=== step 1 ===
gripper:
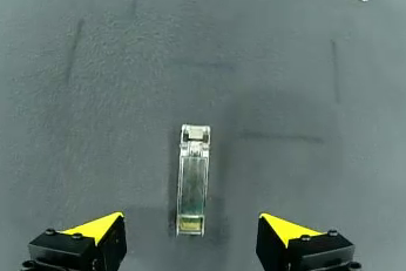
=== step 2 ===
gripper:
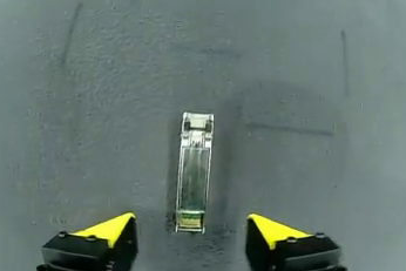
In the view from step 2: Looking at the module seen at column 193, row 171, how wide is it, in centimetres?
~1.5cm
